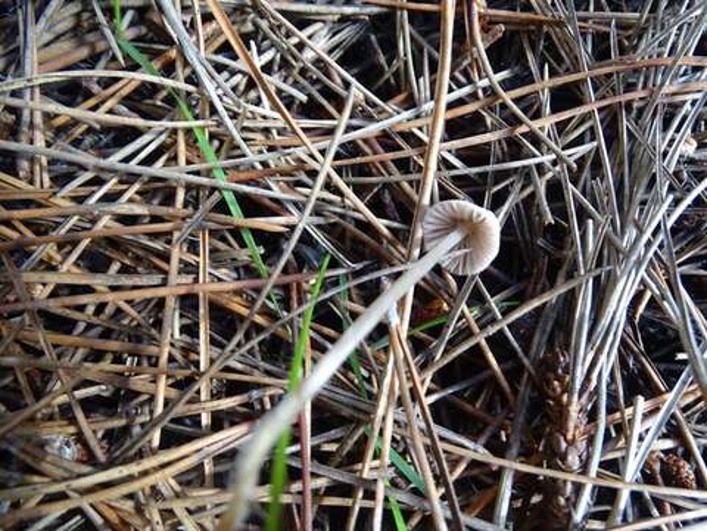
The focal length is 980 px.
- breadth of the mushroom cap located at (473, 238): 13 mm.
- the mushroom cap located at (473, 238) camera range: 157 mm.
